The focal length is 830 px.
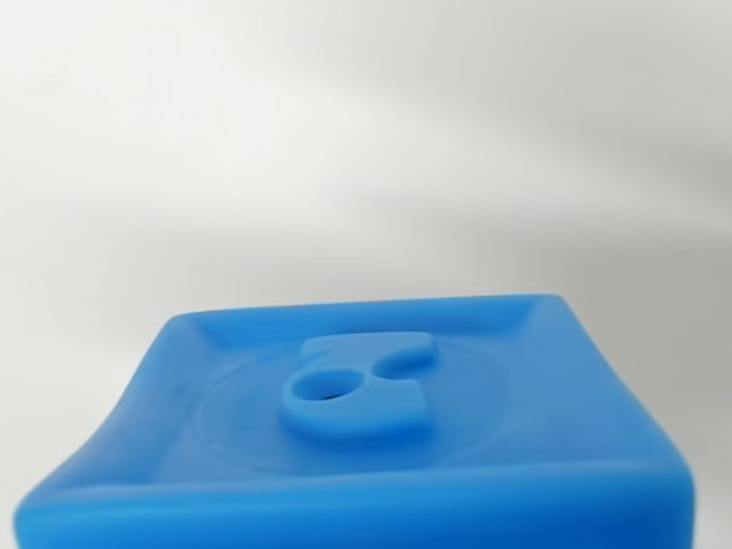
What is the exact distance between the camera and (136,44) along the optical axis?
0.702ft

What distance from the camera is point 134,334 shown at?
0.232 m

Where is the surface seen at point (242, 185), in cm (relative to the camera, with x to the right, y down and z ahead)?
(-3.3, -2.3, 22.2)

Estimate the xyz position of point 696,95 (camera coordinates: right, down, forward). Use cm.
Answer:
(8.5, -4.6, 21.5)

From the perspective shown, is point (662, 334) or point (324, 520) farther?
point (662, 334)

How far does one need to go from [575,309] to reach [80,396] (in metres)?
0.142

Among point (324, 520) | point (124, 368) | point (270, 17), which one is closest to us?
point (324, 520)

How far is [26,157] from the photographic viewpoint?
22.1 cm

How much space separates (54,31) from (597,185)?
14.4 cm

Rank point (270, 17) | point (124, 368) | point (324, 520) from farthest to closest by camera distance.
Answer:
point (124, 368) > point (270, 17) > point (324, 520)

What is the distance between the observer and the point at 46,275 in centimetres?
22.9

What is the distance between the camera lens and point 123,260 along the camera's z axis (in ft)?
0.746

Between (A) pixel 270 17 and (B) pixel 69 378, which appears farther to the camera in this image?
(B) pixel 69 378

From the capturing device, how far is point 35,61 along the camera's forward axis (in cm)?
21.5

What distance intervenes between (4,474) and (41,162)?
93 millimetres

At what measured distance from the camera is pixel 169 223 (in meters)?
0.225

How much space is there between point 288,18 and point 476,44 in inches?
1.87

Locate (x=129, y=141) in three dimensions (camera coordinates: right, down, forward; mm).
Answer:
(-61, -34, 220)

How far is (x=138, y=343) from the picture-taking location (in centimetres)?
23.2

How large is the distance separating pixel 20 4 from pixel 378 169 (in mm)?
97

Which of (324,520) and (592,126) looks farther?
(592,126)

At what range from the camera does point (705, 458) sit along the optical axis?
239 mm
